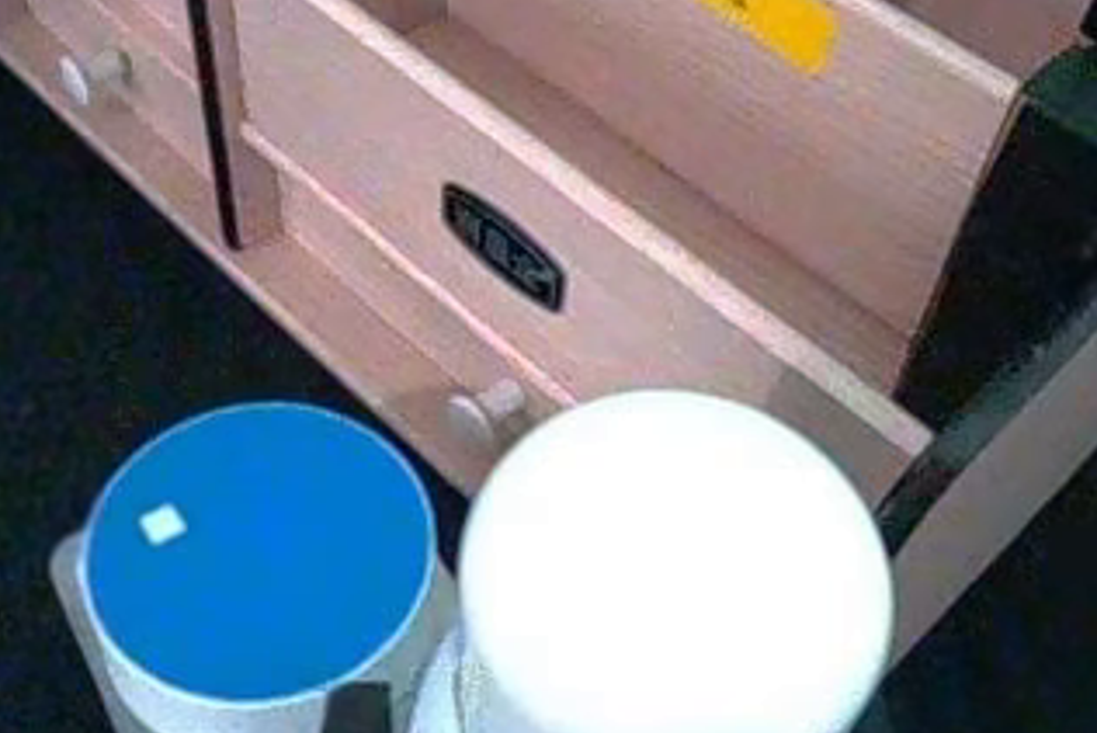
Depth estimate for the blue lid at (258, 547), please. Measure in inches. 8 in
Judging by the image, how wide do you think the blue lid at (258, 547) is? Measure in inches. 2 in
